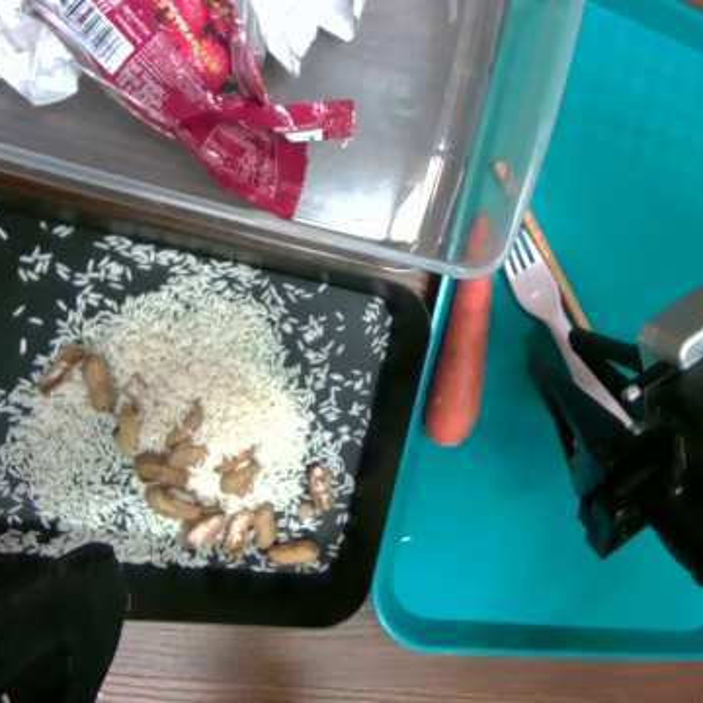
Q: From the jaws, how far left or right is the black tray at (x=358, y=537)? Measure in millimeters.
A: left by 40 millimetres
Q: Report the depth value at the black tray at (x=358, y=537). Measure in millimeters.
A: 365 millimetres
